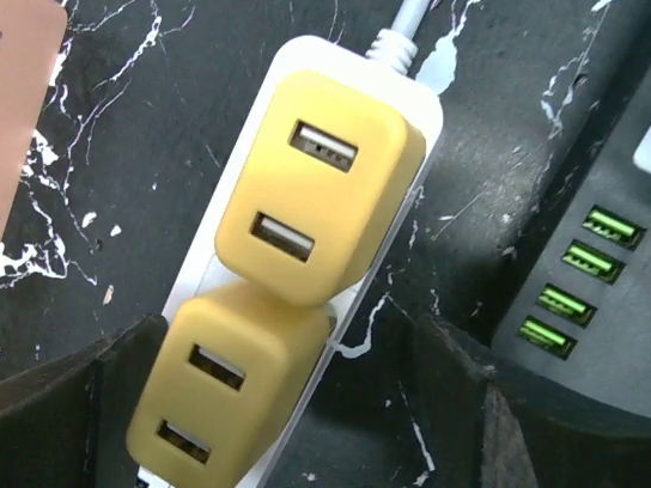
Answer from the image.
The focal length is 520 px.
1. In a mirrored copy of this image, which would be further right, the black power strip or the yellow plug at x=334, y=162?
The yellow plug
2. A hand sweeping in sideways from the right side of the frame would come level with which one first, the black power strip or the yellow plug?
The black power strip
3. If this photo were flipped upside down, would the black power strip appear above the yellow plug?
Yes
